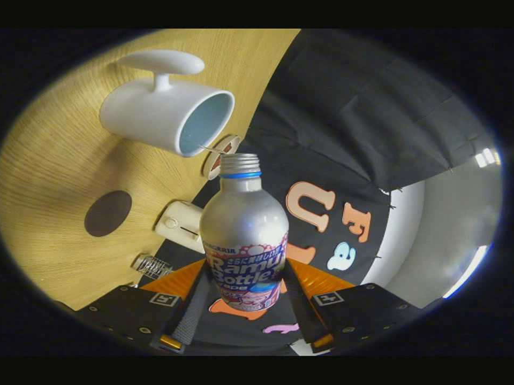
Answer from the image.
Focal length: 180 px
**Question:** Distance of the white cup at [163, 113] from the lens? (in mm)
**Answer:** 89 mm.

**Question:** width check, the silver bottle at [243, 220] vs 100 mm: is it wider
**Answer:** No.

**Question:** Guess how far the silver bottle at [243, 220] is from the lens. (in mm)
**Answer:** 102 mm.

